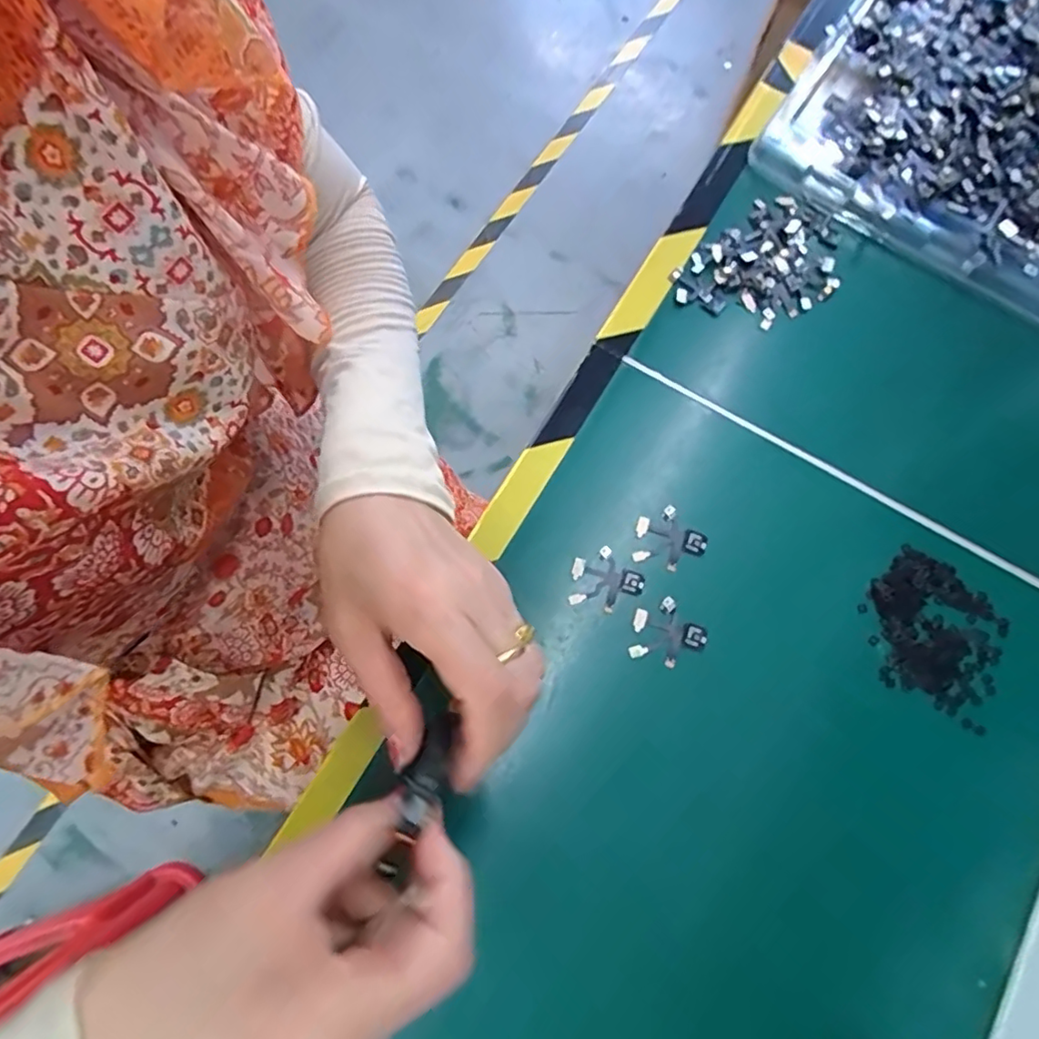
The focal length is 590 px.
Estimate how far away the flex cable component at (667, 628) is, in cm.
28.5
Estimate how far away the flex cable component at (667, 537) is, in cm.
29.8
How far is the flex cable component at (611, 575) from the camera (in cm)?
29.2
